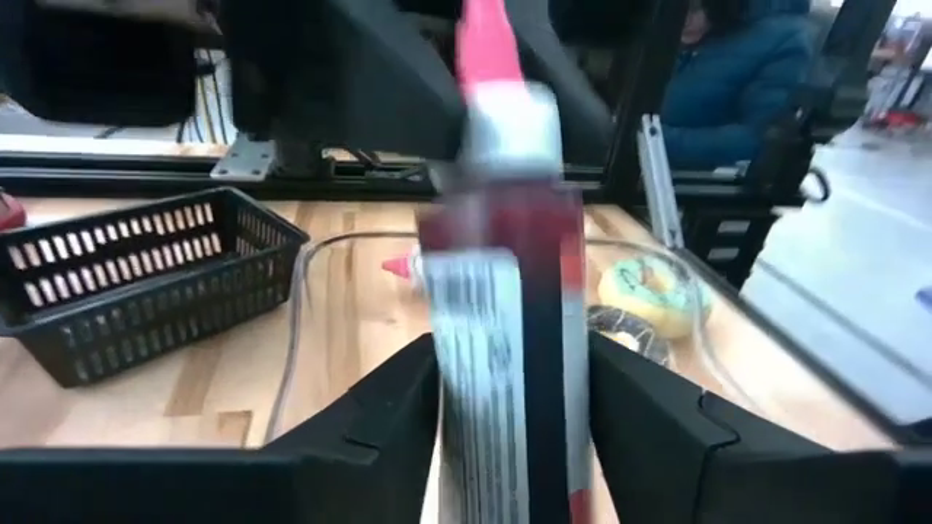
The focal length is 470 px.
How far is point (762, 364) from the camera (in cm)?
32.9
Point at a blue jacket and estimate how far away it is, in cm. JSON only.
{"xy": [739, 73], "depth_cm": 104.0}
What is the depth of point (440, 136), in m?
0.080
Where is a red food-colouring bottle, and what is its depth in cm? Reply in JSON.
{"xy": [503, 259], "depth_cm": 8.0}
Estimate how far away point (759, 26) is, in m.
1.000
